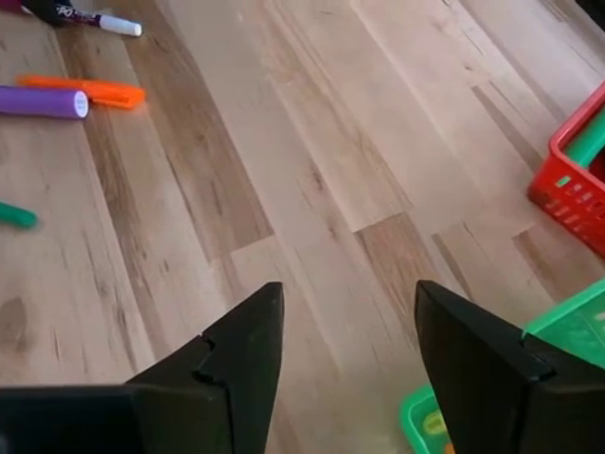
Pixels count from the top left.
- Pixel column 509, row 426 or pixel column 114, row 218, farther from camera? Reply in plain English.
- Of pixel column 509, row 426 and pixel column 114, row 218, the one sitting further away is pixel column 114, row 218.
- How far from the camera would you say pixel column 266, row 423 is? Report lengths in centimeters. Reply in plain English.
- Looking through the camera, pixel column 266, row 423 is about 8.6 centimeters away.
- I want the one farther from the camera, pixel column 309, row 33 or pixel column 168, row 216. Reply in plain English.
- Depth comparison of pixel column 309, row 33 and pixel column 168, row 216: the farther is pixel column 309, row 33.
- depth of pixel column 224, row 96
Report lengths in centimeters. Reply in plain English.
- The z-distance from the camera to pixel column 224, row 96 is 29.2 centimeters.
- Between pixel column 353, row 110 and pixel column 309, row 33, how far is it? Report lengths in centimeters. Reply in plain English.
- Straight-line distance, pixel column 309, row 33 to pixel column 353, row 110: 8.0 centimeters.
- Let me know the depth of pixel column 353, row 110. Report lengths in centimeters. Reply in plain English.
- The camera's distance to pixel column 353, row 110 comes out to 29.0 centimeters.
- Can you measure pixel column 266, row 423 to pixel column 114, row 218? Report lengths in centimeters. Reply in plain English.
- The estimated distance from pixel column 114, row 218 to pixel column 266, row 423 is 20.5 centimeters.
